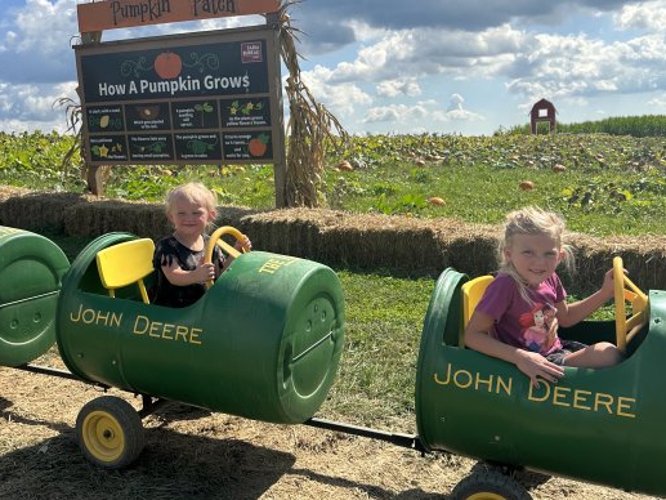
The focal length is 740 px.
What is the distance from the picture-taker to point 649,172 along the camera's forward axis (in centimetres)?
1732

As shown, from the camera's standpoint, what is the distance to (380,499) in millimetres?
4106

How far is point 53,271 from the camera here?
5557 millimetres

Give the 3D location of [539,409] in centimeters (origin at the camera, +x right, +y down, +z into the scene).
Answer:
(93, 72, 330)

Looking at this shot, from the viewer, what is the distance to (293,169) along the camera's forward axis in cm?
1125

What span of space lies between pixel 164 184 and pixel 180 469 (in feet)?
34.2

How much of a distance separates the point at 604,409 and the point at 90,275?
321 centimetres

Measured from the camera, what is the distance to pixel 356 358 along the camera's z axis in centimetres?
611

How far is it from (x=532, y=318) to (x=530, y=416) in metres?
0.54

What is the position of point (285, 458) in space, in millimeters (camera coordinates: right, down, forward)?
(-300, 1311, 4623)

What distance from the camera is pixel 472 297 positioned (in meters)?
3.87

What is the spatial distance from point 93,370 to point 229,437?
103 centimetres

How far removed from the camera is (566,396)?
326cm

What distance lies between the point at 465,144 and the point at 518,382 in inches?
847

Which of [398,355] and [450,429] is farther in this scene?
[398,355]

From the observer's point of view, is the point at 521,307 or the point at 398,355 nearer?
the point at 521,307

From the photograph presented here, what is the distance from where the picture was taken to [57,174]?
17.7m

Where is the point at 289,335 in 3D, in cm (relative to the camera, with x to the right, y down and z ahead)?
(-23, 46, 396)

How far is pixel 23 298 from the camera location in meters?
5.32

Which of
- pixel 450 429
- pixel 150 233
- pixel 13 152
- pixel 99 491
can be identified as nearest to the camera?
pixel 450 429

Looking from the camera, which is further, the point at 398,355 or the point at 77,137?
the point at 77,137

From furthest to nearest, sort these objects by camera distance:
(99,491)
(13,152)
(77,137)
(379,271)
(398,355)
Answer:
1. (13,152)
2. (77,137)
3. (379,271)
4. (398,355)
5. (99,491)

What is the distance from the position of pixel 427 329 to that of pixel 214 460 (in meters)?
1.87
